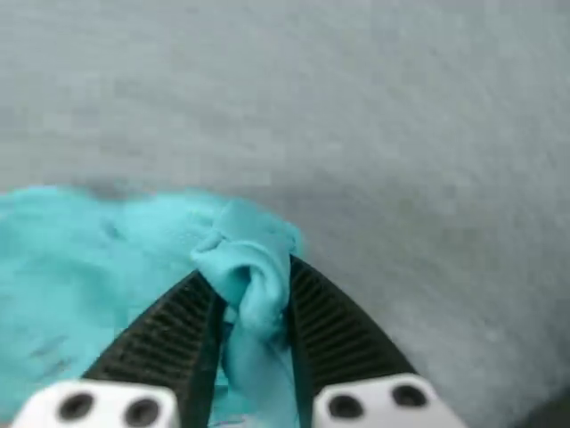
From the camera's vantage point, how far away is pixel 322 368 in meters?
0.087

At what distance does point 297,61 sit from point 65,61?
135 mm

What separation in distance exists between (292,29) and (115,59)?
104 millimetres

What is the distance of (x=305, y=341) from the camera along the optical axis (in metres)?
0.095

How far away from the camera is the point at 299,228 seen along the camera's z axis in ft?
0.761

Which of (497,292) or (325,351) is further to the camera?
(497,292)

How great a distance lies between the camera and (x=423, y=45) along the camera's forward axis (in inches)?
9.18

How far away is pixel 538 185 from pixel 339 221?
4.49 inches

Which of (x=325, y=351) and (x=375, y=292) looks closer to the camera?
(x=325, y=351)

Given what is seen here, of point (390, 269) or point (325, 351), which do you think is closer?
point (325, 351)

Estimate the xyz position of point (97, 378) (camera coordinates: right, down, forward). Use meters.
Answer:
(-0.036, 0.033, 0.081)

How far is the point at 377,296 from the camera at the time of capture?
23.1 centimetres

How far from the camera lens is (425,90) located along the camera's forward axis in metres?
0.233

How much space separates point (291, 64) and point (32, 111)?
0.501 feet

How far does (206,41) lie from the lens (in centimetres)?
23.6

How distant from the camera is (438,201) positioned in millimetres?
231

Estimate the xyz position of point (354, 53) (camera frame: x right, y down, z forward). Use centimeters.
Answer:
(4.2, -9.0, 23.4)

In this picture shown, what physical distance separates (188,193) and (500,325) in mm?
193

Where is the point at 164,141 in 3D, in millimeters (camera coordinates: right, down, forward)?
(-67, -40, 234)

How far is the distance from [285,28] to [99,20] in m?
0.109

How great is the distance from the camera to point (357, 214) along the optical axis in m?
0.232
